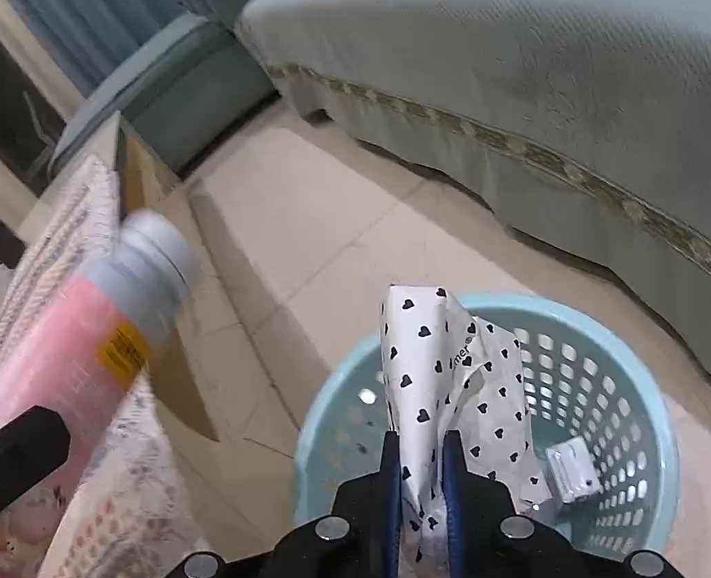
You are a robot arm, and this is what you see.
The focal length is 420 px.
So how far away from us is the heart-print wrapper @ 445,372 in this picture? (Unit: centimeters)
11.7 cm
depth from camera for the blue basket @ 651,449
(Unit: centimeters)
20.5 cm
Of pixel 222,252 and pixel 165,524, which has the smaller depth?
Pixel 165,524
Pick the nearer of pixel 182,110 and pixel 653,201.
Pixel 653,201
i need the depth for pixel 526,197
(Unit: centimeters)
52.6 cm
